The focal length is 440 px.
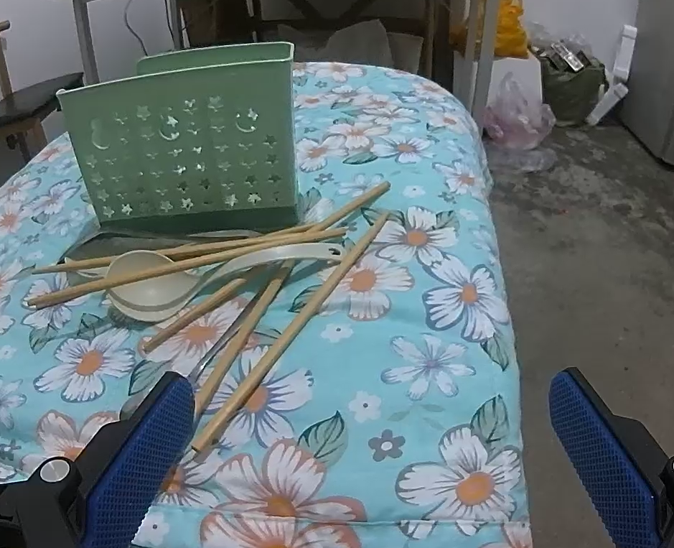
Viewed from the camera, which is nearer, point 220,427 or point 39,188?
point 220,427

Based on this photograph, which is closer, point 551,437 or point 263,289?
point 263,289

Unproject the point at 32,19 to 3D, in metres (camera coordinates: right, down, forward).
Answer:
(-1.215, -0.955, 1.198)

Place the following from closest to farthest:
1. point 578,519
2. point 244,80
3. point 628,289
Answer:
point 244,80 → point 578,519 → point 628,289

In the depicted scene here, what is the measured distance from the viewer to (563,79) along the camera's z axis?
1543 millimetres

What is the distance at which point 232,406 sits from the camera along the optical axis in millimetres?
224

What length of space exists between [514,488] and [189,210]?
0.303 m

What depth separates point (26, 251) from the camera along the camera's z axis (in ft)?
1.121

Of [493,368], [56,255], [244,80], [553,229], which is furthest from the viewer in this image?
[553,229]

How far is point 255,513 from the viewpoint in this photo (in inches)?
7.62

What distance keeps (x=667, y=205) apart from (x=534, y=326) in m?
0.925

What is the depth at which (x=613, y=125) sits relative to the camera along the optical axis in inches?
71.49

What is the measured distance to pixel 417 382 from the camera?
241 millimetres

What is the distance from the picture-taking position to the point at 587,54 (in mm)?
1576

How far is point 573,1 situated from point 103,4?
7.386 ft

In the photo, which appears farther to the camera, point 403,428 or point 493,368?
point 493,368

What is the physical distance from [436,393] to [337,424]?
0.189ft

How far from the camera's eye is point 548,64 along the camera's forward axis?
156.6 centimetres

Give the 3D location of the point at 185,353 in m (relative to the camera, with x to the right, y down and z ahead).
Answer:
(-0.094, 0.049, 0.261)

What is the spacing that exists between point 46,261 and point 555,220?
127.4cm

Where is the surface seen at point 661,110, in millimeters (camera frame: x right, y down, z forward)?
(1381, -695, 1424)

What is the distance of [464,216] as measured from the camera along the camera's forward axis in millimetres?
359

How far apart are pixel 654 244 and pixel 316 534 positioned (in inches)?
53.54
